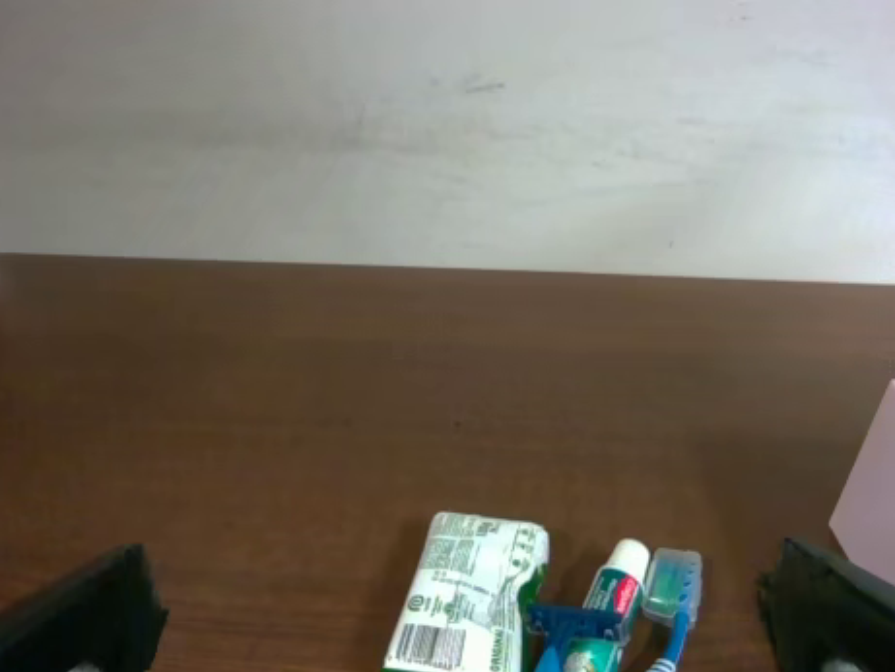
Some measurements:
The lateral offset of the toothbrush @ (674, 573) from the gripper fingertips is 9.5 centimeters to the right.
Moving straight along its axis, the tool tip reaches the level of the toothbrush @ (674, 573) after 14.1 centimeters.
